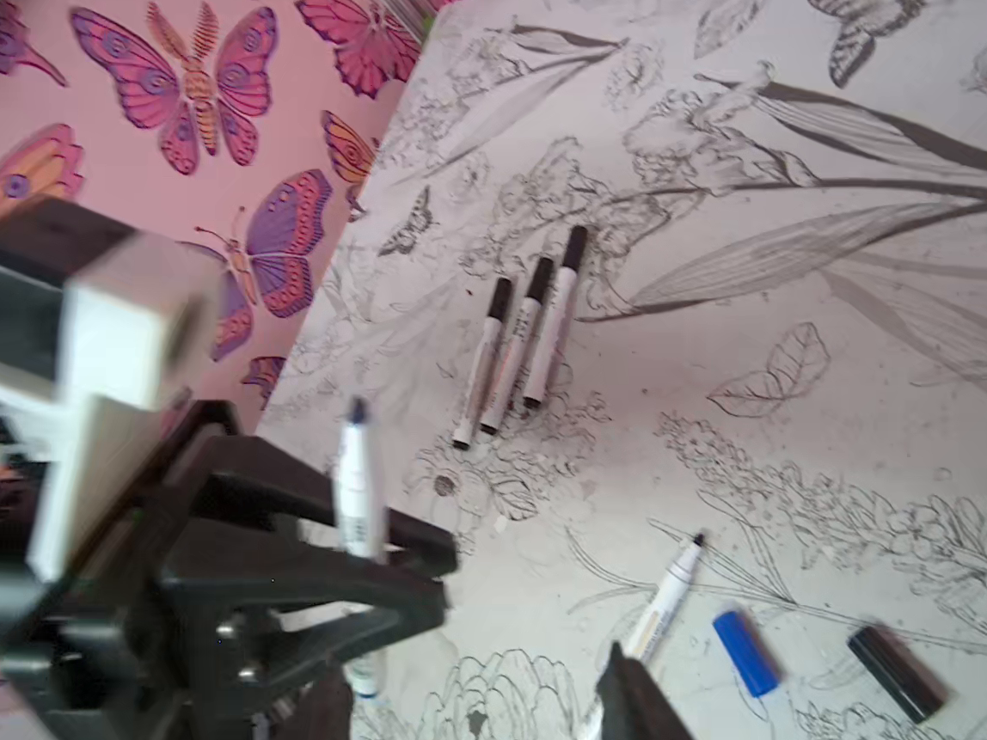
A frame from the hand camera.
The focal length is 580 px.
Best lateral move for the gripper to line up with the blue cap near (x=734, y=630): right.
direction to move the black pen cap near (x=579, y=233) to reach the blue cap near (x=734, y=630), left or right: right
Considering only the image's vertical axis, the way the black pen cap near (x=579, y=233) lies from the blue cap near (x=734, y=630) is up.
Pushing the blue cap near (x=734, y=630) to the black pen cap near (x=579, y=233) moves it, in depth from the camera, farther
